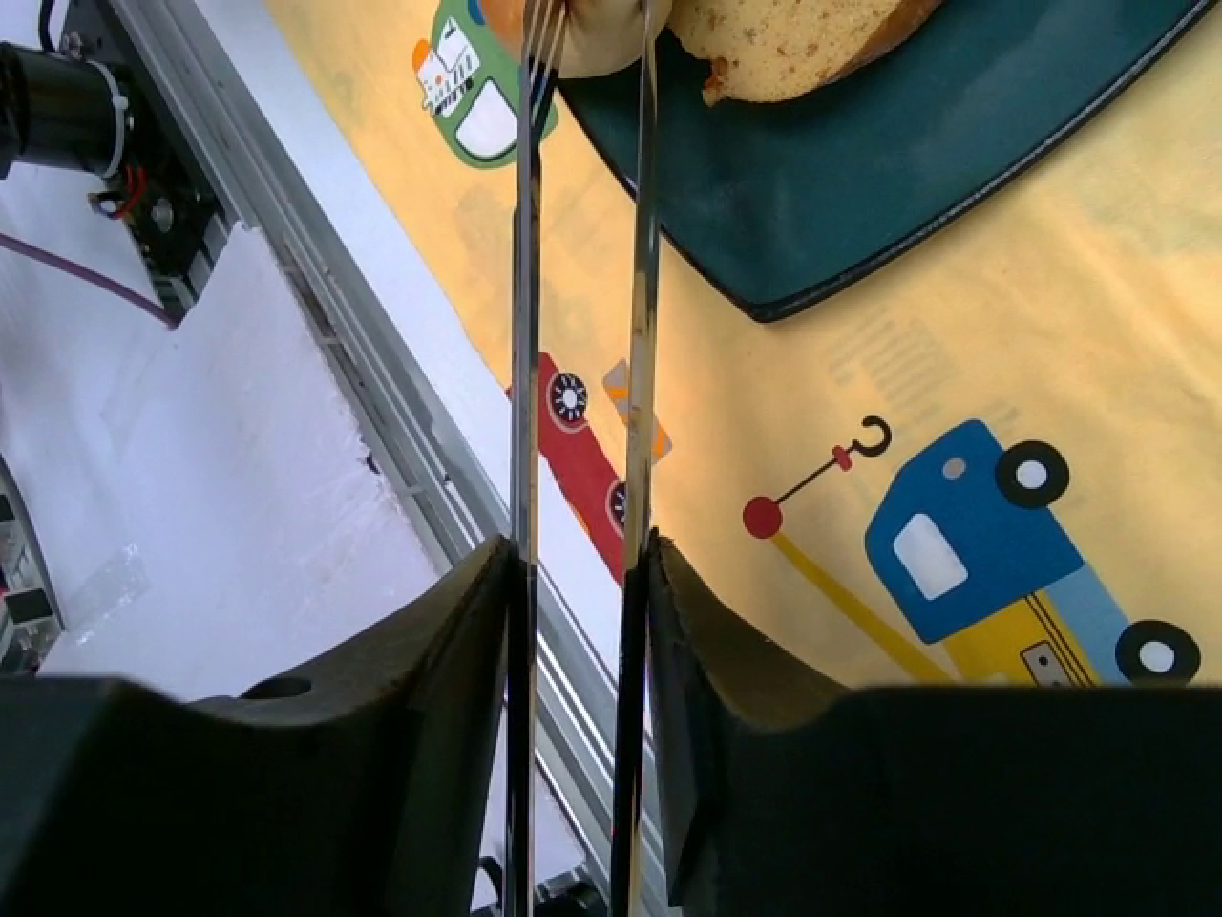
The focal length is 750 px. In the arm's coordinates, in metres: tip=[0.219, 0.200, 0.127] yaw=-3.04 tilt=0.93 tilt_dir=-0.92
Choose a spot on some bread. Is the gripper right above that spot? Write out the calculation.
Bread: pixel (774, 48)
Where the gripper would land: (798, 484)
Error right in the picture ~ 0.004 m
Error up in the picture ~ 0.120 m
Picture right, in the arm's axes = (cos(yaw), sin(yaw)) = (cos(-3.04), sin(-3.04)) = (-0.995, -0.101)
Picture up, in the arm's axes = (-sin(yaw), cos(yaw)) = (0.101, -0.995)
Move = error right * picture right + error up * picture up = 0.004 * (-0.995, -0.101) + 0.120 * (0.101, -0.995) = (0.008, -0.120) m
Target = tip + move = (0.219, 0.200) + (0.008, -0.120) = (0.227, 0.080) m
Length of the move = sqrt(0.008**2 + (-0.120)**2) = 0.120 m
Lined up (within 0.02 m)? 0.120 >= 0.02, so no
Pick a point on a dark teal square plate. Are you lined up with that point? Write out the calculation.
Dark teal square plate: pixel (791, 199)
Where the gripper would land: (798, 484)
Error right in the picture ~ 0.003 m
Error up in the picture ~ 0.085 m
Picture right, in the arm's axes = (cos(yaw), sin(yaw)) = (cos(-3.04), sin(-3.04)) = (-0.995, -0.101)
Picture up, in the arm's axes = (-sin(yaw), cos(yaw)) = (0.101, -0.995)
Move = error right * picture right + error up * picture up = 0.003 * (-0.995, -0.101) + 0.085 * (0.101, -0.995) = (0.006, -0.085) m
Target = tip + move = (0.219, 0.200) + (0.006, -0.085) = (0.225, 0.115) m
Length of the move = sqrt(0.006**2 + (-0.085)**2) = 0.085 m
Lined up (within 0.02 m)? 0.085 >= 0.02, so no
